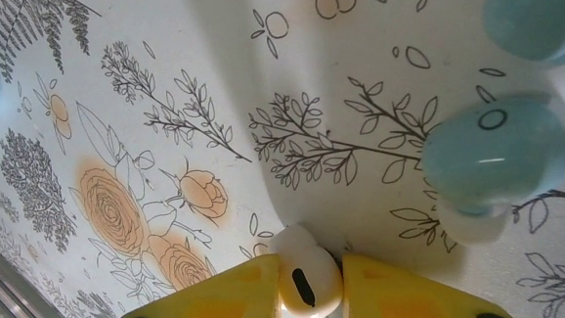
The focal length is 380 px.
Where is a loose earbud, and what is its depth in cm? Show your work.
Location: (304, 287)
Opposite edges: (282, 231), (325, 315)
Size in the image = sqrt((325 - 282)^2 + (315 - 231)^2) = 94 px
True size: about 2.2 cm
Distance = focal length * true size / size in the image = 380 * 2.2 / 94 = 8.9 cm
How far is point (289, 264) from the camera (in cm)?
8.8
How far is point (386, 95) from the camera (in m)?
0.075
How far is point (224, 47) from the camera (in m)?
0.091
